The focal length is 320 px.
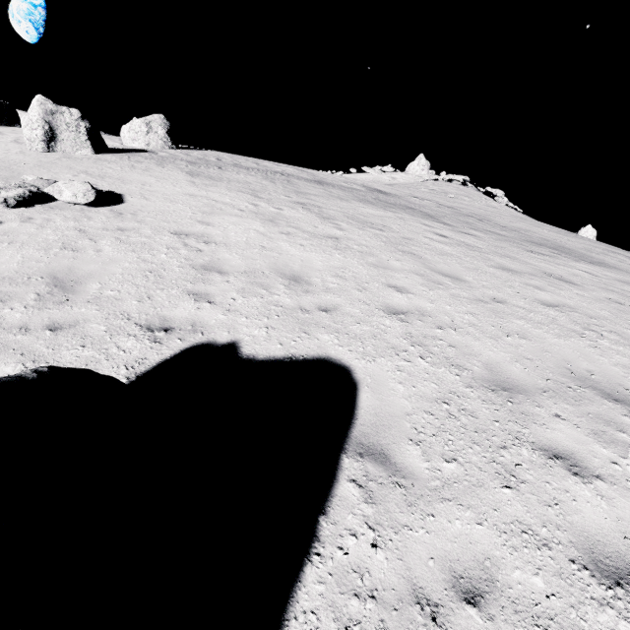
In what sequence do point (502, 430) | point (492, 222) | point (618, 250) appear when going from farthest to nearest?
1. point (618, 250)
2. point (492, 222)
3. point (502, 430)

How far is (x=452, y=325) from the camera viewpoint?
594 centimetres

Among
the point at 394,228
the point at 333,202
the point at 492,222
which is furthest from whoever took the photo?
the point at 492,222

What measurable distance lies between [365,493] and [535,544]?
156 centimetres

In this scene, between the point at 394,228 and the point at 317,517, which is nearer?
the point at 317,517

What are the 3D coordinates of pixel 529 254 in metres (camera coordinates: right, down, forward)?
(7.94, -2.24, 11.68)

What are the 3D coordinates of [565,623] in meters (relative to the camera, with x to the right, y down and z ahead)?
(1.93, 2.37, 2.42)

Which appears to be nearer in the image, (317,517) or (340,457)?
(317,517)

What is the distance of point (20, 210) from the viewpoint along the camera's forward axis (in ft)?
27.4

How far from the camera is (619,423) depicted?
4.28m

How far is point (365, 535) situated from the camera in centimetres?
278

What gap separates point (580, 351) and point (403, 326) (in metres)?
3.25

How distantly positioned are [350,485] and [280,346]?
88.1 inches

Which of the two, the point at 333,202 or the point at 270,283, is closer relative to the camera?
the point at 270,283

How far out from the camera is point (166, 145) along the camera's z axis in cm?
2134

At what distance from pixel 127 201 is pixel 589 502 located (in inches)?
487

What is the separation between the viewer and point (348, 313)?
586cm

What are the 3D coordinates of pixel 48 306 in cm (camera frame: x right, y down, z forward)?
(-425, -13, 502)

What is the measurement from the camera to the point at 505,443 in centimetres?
372

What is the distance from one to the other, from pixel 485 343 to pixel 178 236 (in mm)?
7373

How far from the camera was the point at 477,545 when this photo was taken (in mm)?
2805

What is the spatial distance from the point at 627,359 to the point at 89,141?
72.1 feet

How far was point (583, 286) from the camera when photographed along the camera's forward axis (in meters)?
9.19
